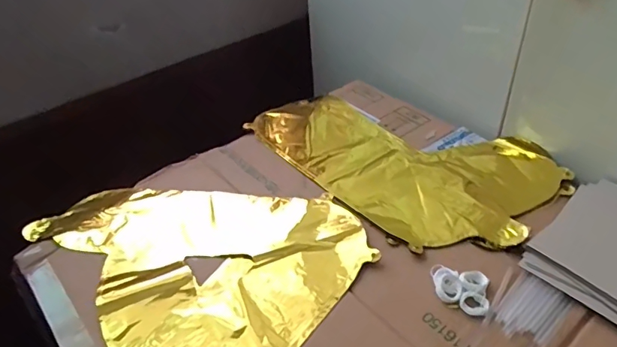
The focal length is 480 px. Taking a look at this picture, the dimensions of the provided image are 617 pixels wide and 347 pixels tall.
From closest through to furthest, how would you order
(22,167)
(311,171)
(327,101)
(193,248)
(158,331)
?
(158,331) → (193,248) → (311,171) → (327,101) → (22,167)

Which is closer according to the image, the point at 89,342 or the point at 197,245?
the point at 89,342

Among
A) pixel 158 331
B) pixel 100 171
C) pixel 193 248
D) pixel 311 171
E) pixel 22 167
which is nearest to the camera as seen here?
pixel 158 331

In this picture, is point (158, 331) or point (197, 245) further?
point (197, 245)

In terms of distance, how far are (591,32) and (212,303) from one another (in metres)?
0.604

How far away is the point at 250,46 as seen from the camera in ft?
3.836

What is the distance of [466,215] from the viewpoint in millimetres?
555

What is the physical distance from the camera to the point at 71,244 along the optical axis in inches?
22.70

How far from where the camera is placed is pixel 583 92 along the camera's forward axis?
67.3 cm

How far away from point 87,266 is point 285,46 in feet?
2.729

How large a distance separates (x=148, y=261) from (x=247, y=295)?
0.133 metres

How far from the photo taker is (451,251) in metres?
0.522

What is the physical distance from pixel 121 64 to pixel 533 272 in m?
0.917

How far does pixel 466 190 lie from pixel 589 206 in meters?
0.144

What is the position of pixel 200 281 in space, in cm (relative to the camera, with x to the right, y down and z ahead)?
(-11.6, 11.6, 51.3)

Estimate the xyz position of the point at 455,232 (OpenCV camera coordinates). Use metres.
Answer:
(0.166, 0.067, 0.539)

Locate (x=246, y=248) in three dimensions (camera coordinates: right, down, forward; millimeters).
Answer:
(-71, 86, 547)

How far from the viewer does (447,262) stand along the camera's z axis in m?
0.511

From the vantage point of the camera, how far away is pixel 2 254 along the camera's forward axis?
577 millimetres

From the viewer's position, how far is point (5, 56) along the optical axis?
648 millimetres

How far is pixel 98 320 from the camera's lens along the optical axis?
1.576 ft

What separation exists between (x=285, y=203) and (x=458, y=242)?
0.206m
